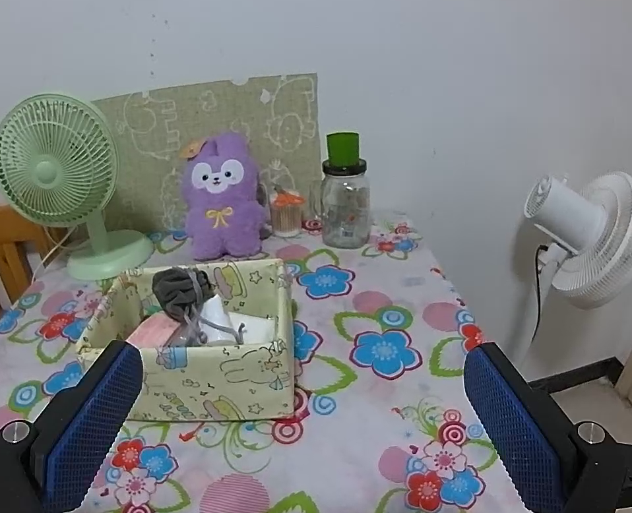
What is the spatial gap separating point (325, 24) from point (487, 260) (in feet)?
2.043

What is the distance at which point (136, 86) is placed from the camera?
2.148 ft

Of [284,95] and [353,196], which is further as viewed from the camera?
[284,95]

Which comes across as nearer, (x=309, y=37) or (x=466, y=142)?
(x=309, y=37)

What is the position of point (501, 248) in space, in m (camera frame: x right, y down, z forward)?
(0.431, -0.015, 0.876)

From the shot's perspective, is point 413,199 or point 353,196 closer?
point 353,196

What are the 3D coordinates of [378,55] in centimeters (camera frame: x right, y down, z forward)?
(11.6, -36.5, 67.0)

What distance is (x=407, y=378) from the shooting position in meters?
0.409

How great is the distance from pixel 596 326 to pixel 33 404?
1406 millimetres

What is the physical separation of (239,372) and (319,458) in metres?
0.106

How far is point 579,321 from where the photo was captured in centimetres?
104.2

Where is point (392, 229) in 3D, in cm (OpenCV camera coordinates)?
(14.0, -4.9, 73.7)

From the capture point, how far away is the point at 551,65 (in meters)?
0.689

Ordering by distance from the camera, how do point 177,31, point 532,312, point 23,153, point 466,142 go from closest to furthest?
point 23,153
point 177,31
point 466,142
point 532,312

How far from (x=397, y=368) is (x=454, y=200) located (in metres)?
0.500

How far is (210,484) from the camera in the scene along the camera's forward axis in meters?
0.303

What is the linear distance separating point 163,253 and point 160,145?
0.208 metres

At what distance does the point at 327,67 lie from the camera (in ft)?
2.216

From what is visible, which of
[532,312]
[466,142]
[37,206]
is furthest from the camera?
[532,312]

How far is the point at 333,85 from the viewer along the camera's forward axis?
691 millimetres

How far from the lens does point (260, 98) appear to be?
27.25 inches

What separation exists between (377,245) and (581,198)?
418 millimetres

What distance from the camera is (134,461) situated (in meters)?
0.319
